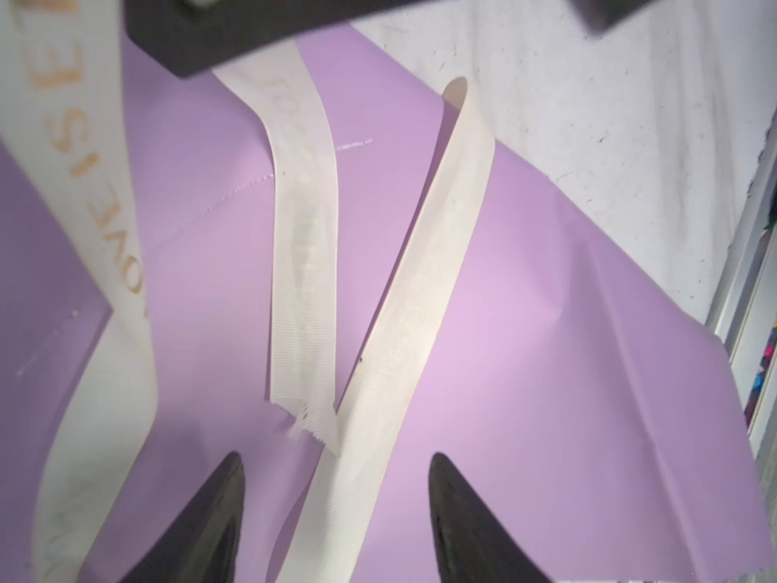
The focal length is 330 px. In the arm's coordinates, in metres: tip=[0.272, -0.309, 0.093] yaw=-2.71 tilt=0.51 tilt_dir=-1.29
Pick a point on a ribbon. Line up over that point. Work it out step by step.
Ribbon: pixel (427, 263)
Going straight down, the gripper lands at: (328, 426)
Error right in the picture ≈ 0.042 m
Error up in the picture ≈ 0.062 m
Picture right, in the arm's axes = (cos(yaw), sin(yaw)) = (cos(-2.71), sin(-2.71)) = (-0.908, -0.418)
Picture up, in the arm's axes = (-sin(yaw), cos(yaw)) = (0.418, -0.908)
Move = error right · picture right + error up · picture up = 0.042 · (-0.908, -0.418) + 0.062 · (0.418, -0.908) = (-0.012, -0.074) m
New position = tip + move = (0.272, -0.309) + (-0.012, -0.074) = (0.260, -0.383) m
Distance to move = √((-0.012)² + (-0.074)²) = 0.075 m
Lined up before moving (within 0.02 m)? 0.075 ≥ 0.02, so no
